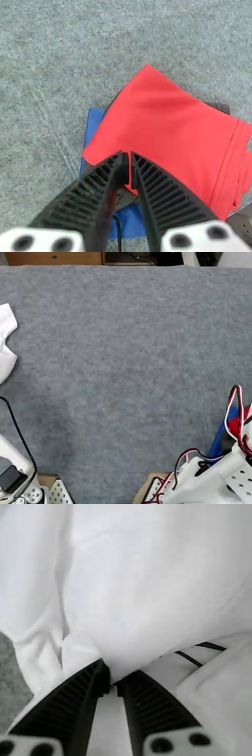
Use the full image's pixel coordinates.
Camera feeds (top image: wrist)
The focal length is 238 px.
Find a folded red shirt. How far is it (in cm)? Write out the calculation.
Location: (181, 136)
Edges: (109, 108), (248, 189)
Size in pixels = √((248 - 109)² + (189 - 108)²) = 161 px
Actual size ≈ 18.5 cm
Distance = focal length · actual size / size in pixels = 238 · 18.5 / 161 = 27.3 cm
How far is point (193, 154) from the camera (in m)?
0.27
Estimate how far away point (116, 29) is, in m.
0.34
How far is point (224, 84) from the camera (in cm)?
37.2
